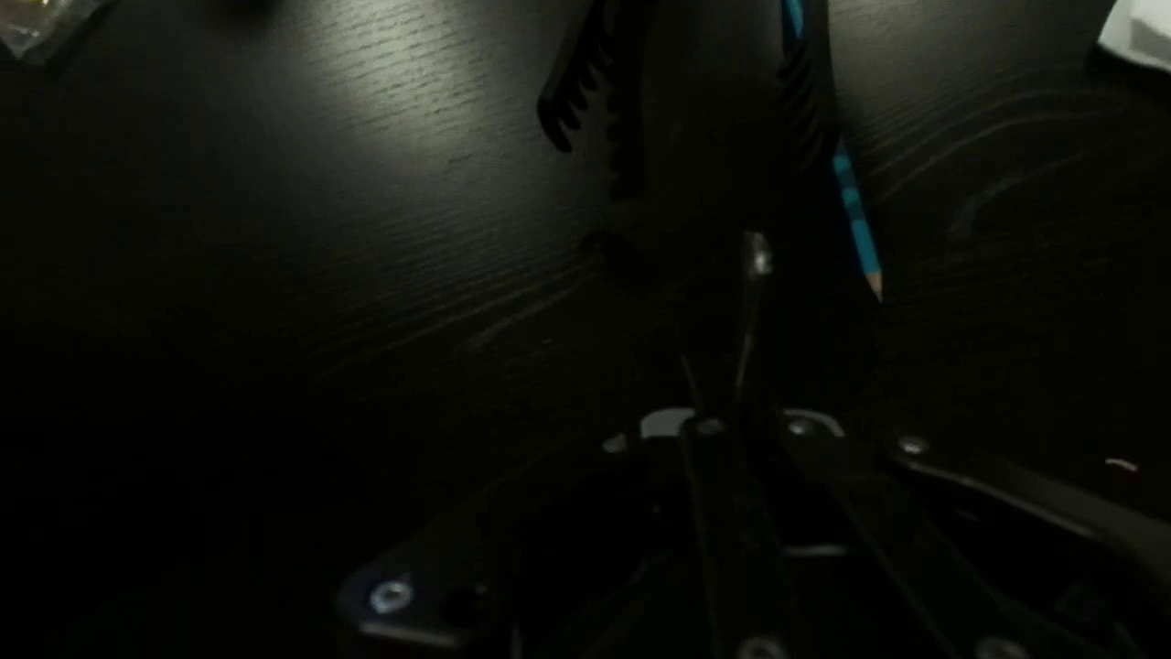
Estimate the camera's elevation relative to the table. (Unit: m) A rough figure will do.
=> 0.32 m
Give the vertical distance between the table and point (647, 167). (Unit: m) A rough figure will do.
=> 0.00 m
